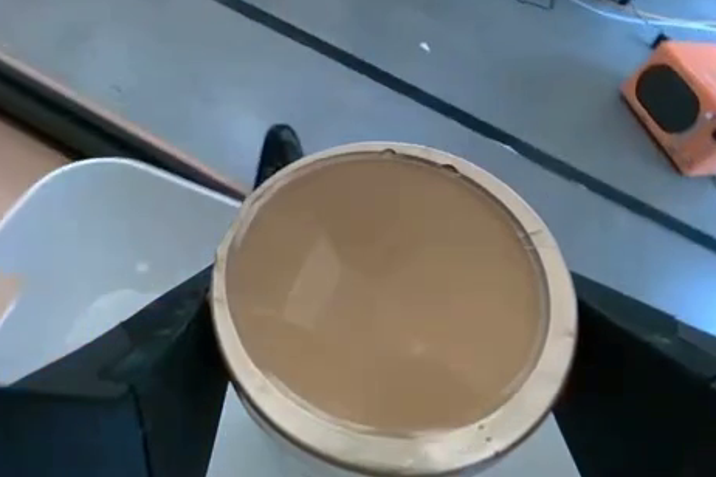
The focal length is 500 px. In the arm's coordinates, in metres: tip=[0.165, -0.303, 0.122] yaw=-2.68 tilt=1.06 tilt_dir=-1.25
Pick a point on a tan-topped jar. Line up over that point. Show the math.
Tan-topped jar: at (392, 295)
Going straight down, the gripper lands at: (372, 286)
Error right in the image ~ -0.005 m (as if seen from straight overhead; perspective puts the point's pixel right of the landing spot)
Error up in the image ~ -0.014 m
Image right, in the arm's axes = (cos(yaw), sin(yaw)) = (cos(-2.68), sin(-2.68)) = (-0.895, -0.445)
Image up, in the arm's axes = (-sin(yaw), cos(yaw)) = (0.445, -0.895)
Move = error right * image right + error up * image up = -0.005 * (-0.895, -0.445) + (-0.014) * (0.445, -0.895) = (-0.002, 0.015) m
New position = tip + move = (0.165, -0.303) + (-0.002, 0.015) = (0.163, -0.288) m
Length of the move = sqrt((-0.002)**2 + 0.015**2) = 0.015 m
Lined up before moving (within 0.02 m)? 0.015 < 0.02, so yes
